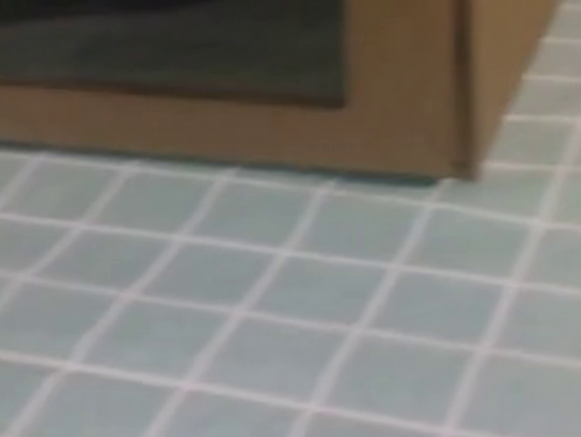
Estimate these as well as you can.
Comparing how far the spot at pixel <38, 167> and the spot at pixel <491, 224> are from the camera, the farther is the spot at pixel <38, 167>.
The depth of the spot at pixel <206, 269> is 48.3 cm.
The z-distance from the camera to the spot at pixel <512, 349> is 42.0 cm.
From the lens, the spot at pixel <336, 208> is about 50.8 cm away.
